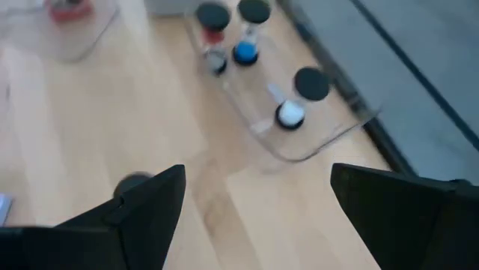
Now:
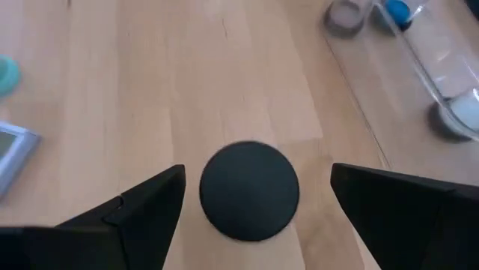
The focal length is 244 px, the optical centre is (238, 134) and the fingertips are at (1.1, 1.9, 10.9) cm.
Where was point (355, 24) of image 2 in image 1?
[218, 67]
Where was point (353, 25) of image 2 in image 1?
[217, 68]
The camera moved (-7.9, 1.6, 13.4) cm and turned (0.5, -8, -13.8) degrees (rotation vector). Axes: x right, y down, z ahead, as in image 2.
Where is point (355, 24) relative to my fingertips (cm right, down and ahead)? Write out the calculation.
In image 1: (218, 67)
Lens distortion: small
Without the rotation = (218, 67) rotated by (-0.5, 8, 13.8) degrees = (268, 70)
Parallax in x = 268 - 355 = -87 px
Pixels from centre = 268 - 238 = 30 px
Depth = (focal length * move right - pixels from centre * move ahead) / parallax = (244 * (-7.9) - 30 * 13.4) / (-87) = (-1927.6 - 402) / (-87) = -2329.6 / (-87) = 26.8 cm
Right of the camera = (x - centre x) * depth / focal length = (355 - 238) * 26.8 / 244 = 12.9 cm
Down from the camera = (y - centre y) * depth / focal length = (24 - 134) * 26.8 / 244 = -12.1 cm
Offset = (right, down, depth) - fingertips = (12.9, -12.1, 26.8) - (1.1, 1.9, 10.9) = (11.8, -14.0, 15.9) cm
Between the fingers? no
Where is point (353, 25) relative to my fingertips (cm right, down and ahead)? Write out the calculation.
In image 1: (217, 68)
Lens distortion: small
Without the rotation = (217, 68) rotated by (-0.5, 8, 13.8) degrees = (267, 71)
Parallax in x = 267 - 353 = -86 px
Pixels from centre = 267 - 238 = 29 px
Depth = (focal length * move right - pixels from centre * move ahead) / parallax = (244 * (-7.9) - 29 * 13.4) / (-86) = (-1927.6 - 388.6) / (-86) = -2316.2 / (-86) = 26.9 cm
Right of the camera = (x - centre x) * depth / focal length = (353 - 238) * 26.9 / 244 = 12.7 cm
Down from the camera = (y - centre y) * depth / focal length = (25 - 134) * 26.9 / 244 = -12.0 cm
Offset = (right, down, depth) - fingertips = (12.7, -12.0, 26.9) - (1.1, 1.9, 10.9) = (11.6, -13.9, 16.0) cm
Between the fingers? no
